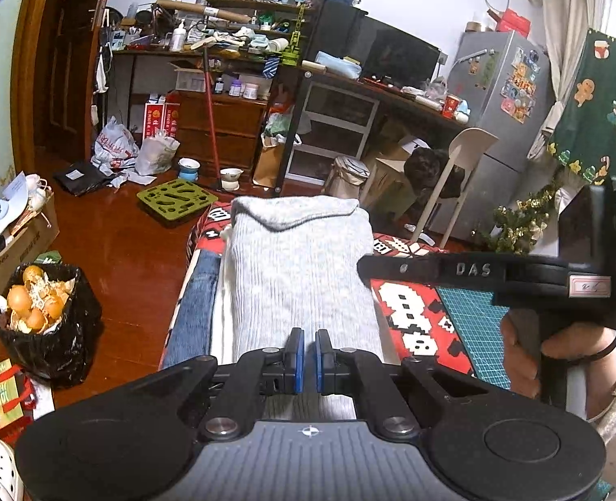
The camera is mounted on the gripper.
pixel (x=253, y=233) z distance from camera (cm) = 21
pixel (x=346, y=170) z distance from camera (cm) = 168
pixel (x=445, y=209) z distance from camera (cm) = 167
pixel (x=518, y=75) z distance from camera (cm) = 117
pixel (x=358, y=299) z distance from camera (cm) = 19
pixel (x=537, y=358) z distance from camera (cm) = 14
